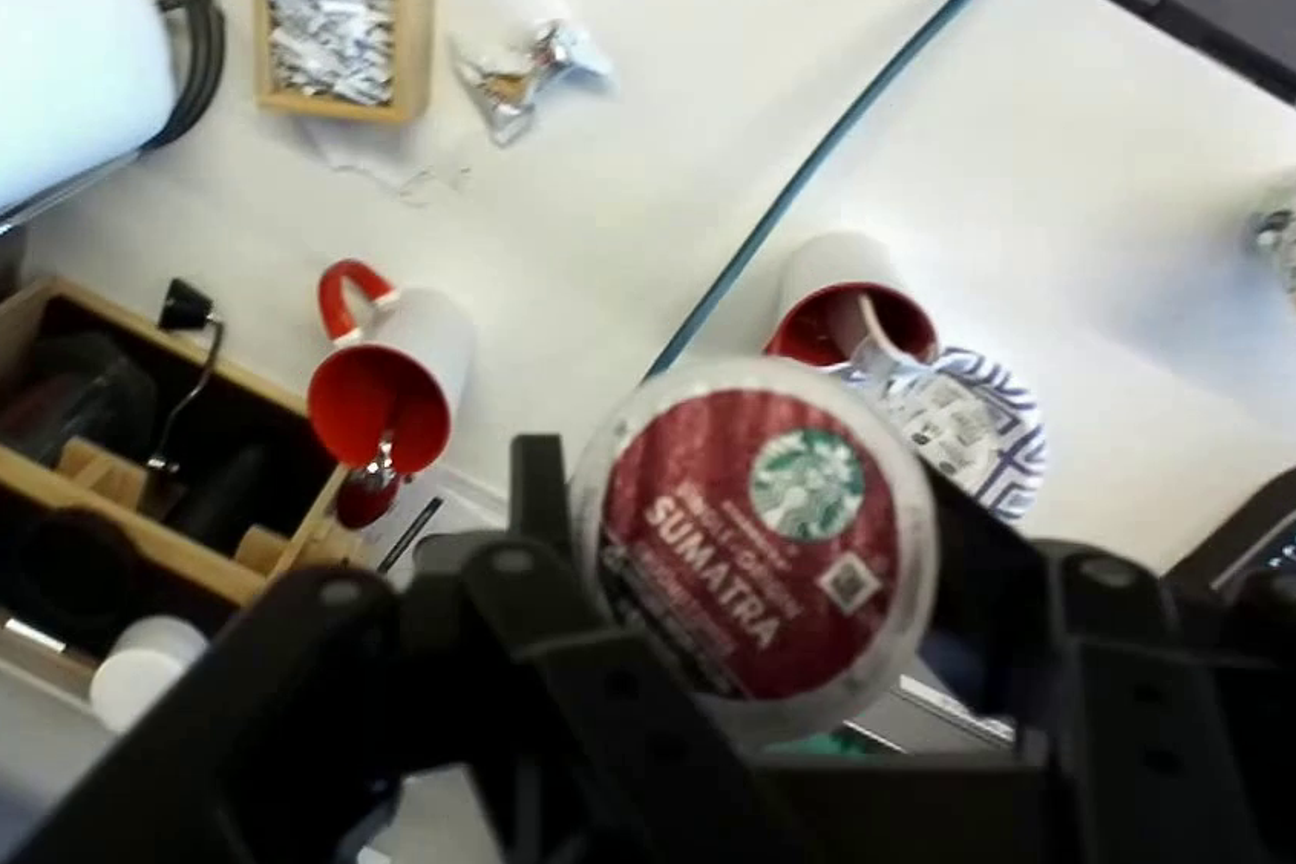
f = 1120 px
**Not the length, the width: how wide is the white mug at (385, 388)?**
0.085 meters

